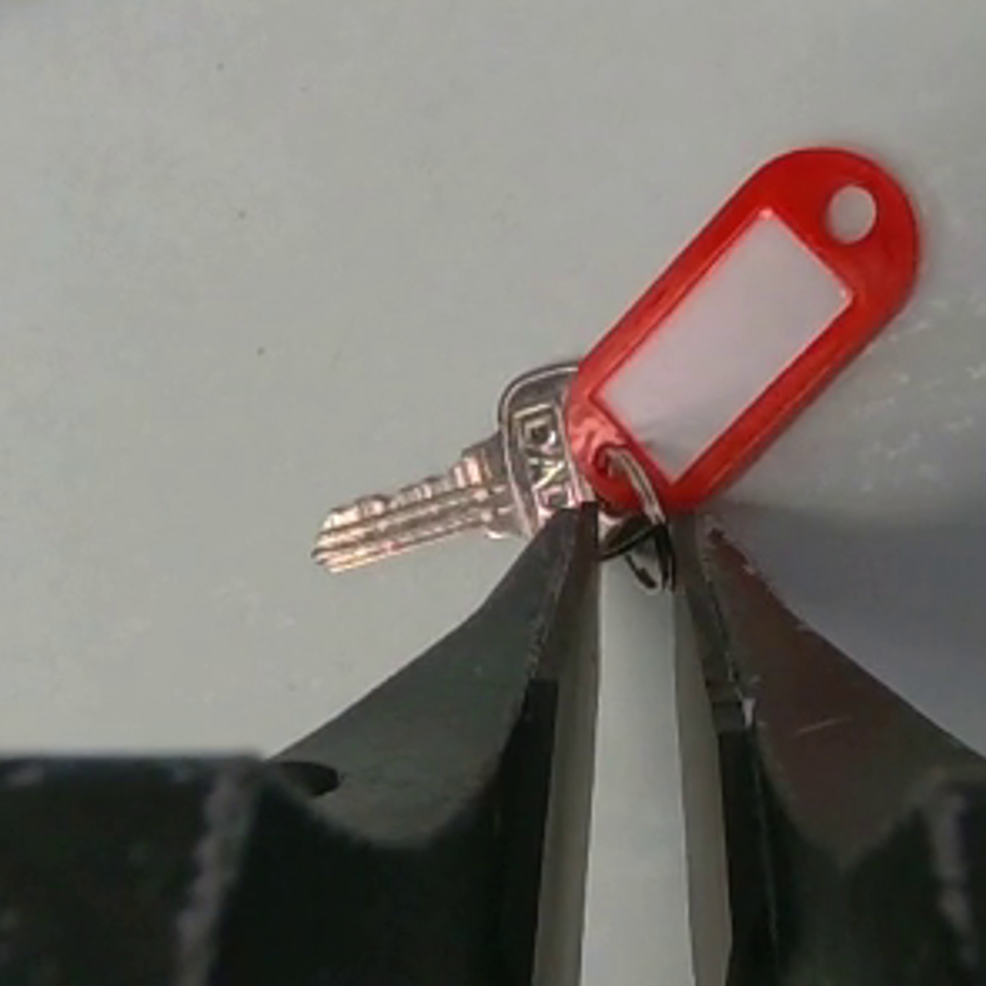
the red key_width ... 2 cm
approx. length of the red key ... 5 cm
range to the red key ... 15 cm
